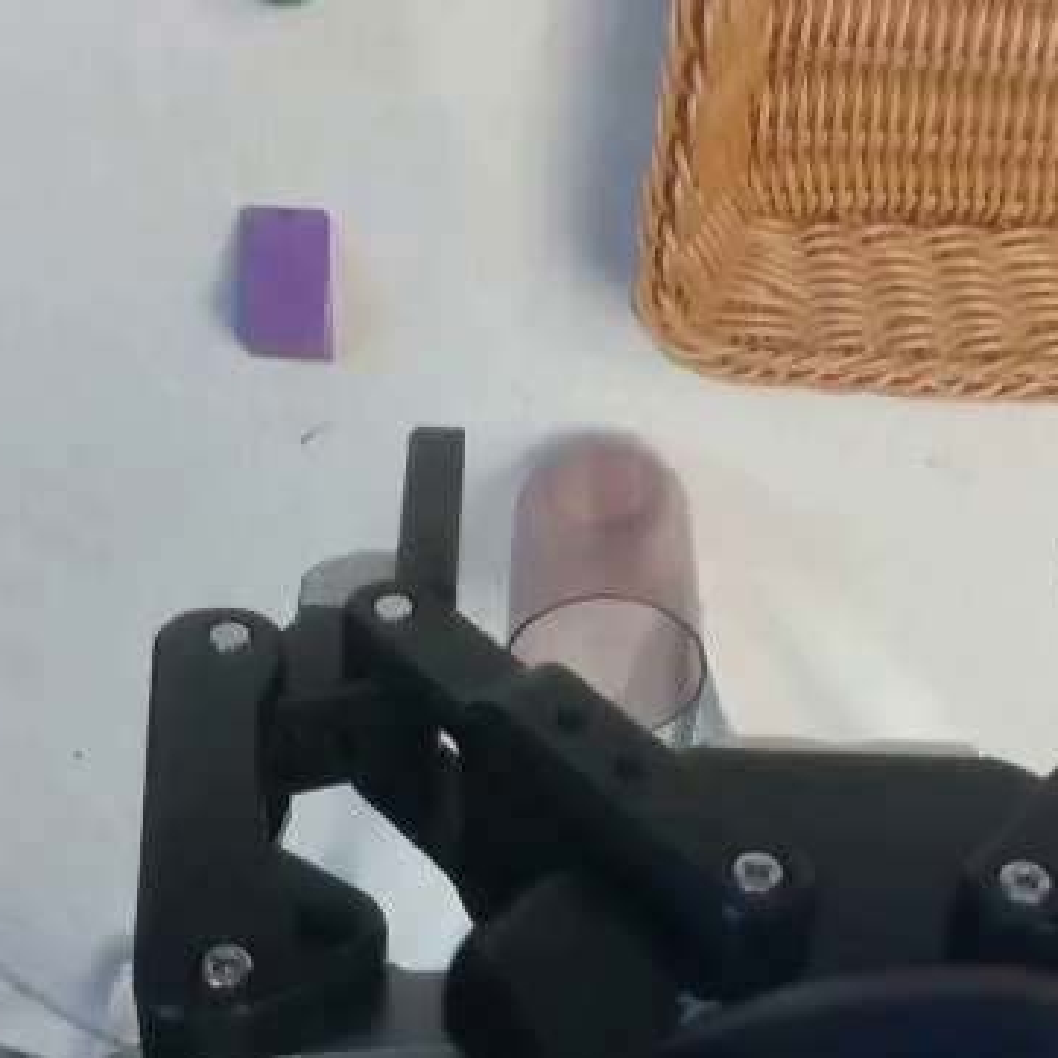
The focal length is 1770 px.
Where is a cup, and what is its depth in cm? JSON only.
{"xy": [606, 580], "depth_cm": 58.1}
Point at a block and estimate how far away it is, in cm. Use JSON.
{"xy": [284, 284], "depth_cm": 58.0}
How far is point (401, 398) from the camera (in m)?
0.64
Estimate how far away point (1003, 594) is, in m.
0.69
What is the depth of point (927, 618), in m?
0.70
